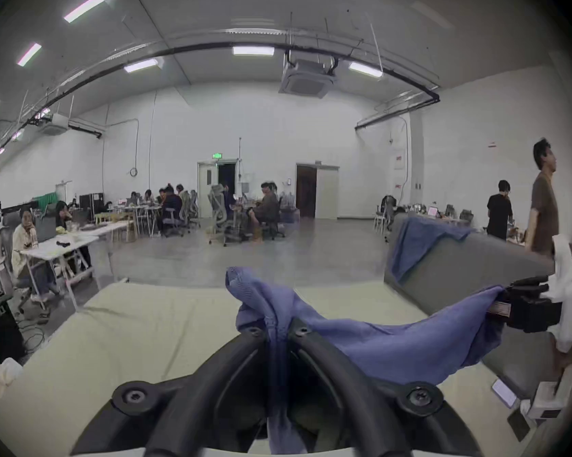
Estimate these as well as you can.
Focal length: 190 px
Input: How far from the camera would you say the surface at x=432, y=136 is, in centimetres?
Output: 552.5
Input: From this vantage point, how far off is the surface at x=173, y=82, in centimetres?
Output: 408.5
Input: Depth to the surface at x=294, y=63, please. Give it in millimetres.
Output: 2765
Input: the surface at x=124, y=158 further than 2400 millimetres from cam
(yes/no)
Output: Yes.
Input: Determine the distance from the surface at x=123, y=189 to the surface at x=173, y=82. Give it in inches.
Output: 175.8
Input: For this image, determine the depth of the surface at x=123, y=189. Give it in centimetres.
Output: 569.1
